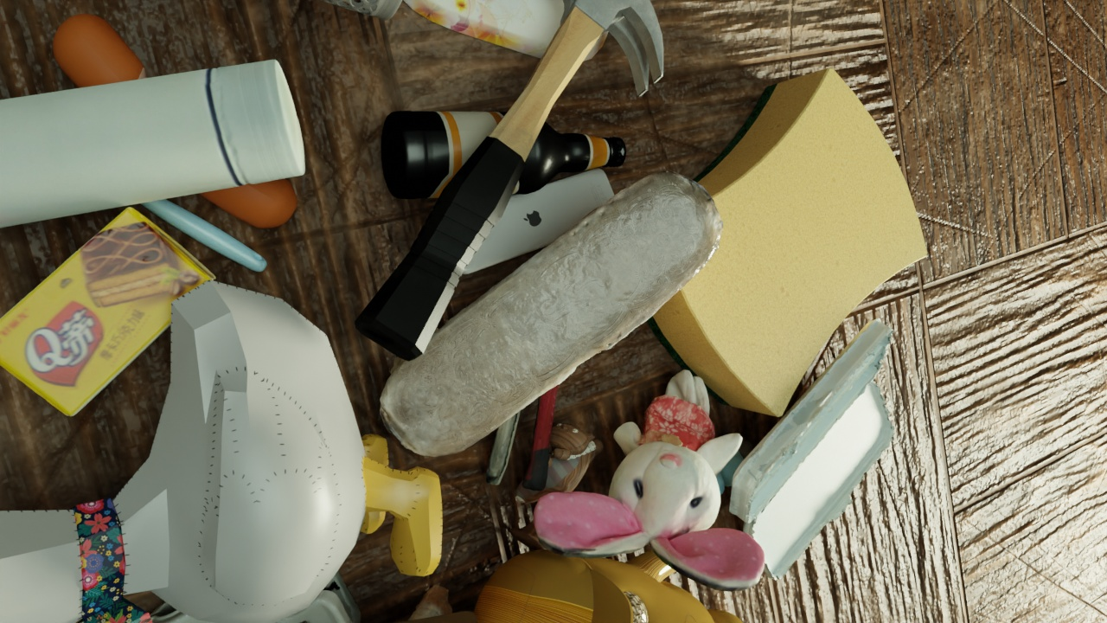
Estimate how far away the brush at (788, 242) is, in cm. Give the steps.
Edge pixels: (883, 134), (678, 360)
Real size across the view ≈ 26.1 cm
Size in pixels = √((883 − 678)² + (360 − 134)²) = 305 px
Focal length ≈ 790 px
Depth = focal length × real size / size in pixels = 790 × 26.1 / 305 = 67.6 cm
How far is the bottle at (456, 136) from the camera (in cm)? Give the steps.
Edge pixels: (380, 154), (627, 154)
Real size across the view ≈ 18.0 cm
Size in pixels = 627 − 380 = 247 px
Depth = focal length × real size / size in pixels = 790 × 18.0 / 247 = 57.6 cm
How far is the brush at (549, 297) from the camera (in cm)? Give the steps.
Edge pixels: (394, 433), (711, 198)
Real size across the view ≈ 27.5 cm
Size in pixels = √((711 − 394)² + (433 − 198)²) = 395 px
Depth = focal length × real size / size in pixels = 790 × 27.5 / 395 = 55.0 cm
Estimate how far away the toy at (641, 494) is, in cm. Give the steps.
Edge pixels: (541, 543), (759, 545)
Real size across the view ≈ 16.5 cm
Size in pixels = √((759 − 541)² + (545 − 543)²) = 218 px
Depth = focal length × real size / size in pixels = 790 × 16.5 / 218 = 59.8 cm
